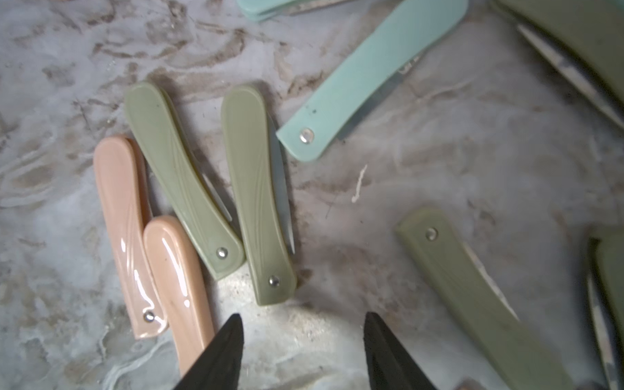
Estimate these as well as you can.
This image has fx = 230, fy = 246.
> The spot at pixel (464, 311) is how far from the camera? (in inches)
approximately 4.1 inches
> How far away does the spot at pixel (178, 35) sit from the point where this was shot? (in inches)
approximately 4.6 inches
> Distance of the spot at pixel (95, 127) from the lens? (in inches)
approximately 4.8 inches
